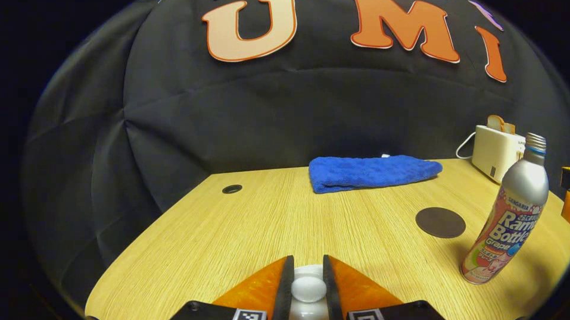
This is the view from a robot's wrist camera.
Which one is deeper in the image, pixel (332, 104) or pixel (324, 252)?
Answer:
pixel (332, 104)
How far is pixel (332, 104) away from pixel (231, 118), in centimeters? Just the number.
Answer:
29.7
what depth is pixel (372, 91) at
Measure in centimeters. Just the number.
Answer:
45.8
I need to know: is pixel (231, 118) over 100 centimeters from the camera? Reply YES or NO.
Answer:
NO
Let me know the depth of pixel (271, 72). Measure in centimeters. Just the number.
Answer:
48.2
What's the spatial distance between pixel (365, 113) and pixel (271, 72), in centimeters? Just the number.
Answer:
29.3
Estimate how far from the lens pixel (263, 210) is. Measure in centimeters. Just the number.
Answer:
37.8
